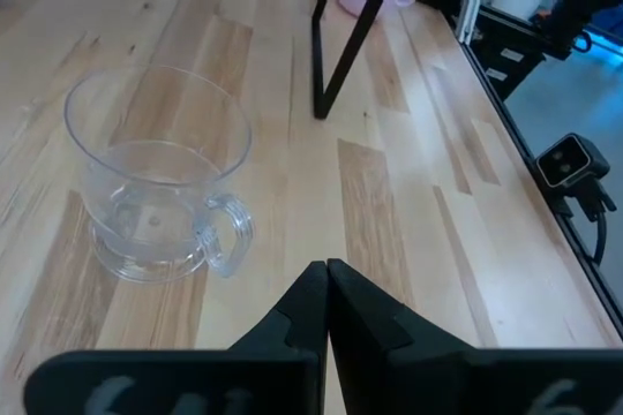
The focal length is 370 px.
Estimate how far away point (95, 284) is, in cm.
18.3
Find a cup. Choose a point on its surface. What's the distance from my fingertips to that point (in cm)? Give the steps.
Where the fingertips would meet: at (324, 276), depth ≈ 11.0 cm
Cup: at (156, 125), depth ≈ 26.4 cm
Forward = object depth − fingertip depth = 26.4 − 11.0 = 15.4 cm
Right of the fingertips ≈ -10.5 cm
Down from the fingertips ≈ -8.0 cm
Straight-line distance = √(forward² + right² + down²) = √(15.4² + (-10.5)² + (-8.0)²) = 20.3 cm
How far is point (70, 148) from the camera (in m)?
0.228
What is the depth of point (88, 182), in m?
0.214
